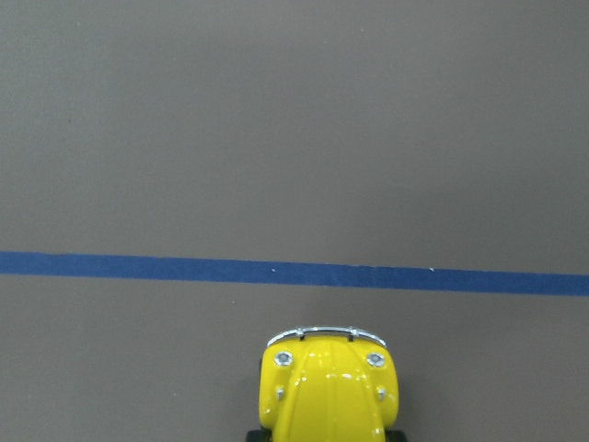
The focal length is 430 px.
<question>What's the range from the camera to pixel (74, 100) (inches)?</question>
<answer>7.9 in</answer>
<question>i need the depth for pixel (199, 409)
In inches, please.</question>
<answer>7.2 in</answer>
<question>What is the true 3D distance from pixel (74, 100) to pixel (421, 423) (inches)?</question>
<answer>8.5 in</answer>
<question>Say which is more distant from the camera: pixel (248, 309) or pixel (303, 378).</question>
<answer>Pixel (248, 309)</answer>
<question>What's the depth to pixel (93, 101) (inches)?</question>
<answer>7.9 in</answer>
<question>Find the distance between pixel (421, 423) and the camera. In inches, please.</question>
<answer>7.4 in</answer>
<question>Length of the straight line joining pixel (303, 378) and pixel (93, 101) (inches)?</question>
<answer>6.2 in</answer>
